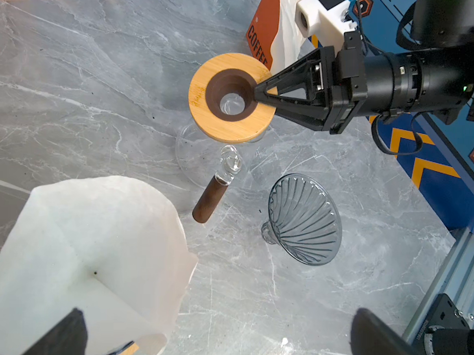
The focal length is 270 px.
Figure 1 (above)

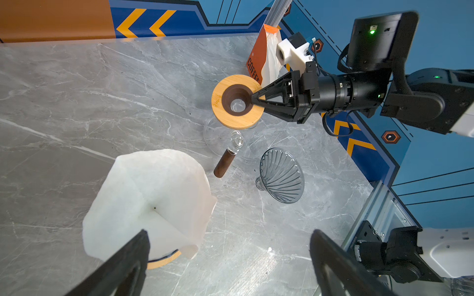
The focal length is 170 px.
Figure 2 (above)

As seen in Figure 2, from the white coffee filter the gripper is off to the right.
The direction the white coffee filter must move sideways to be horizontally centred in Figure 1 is right.
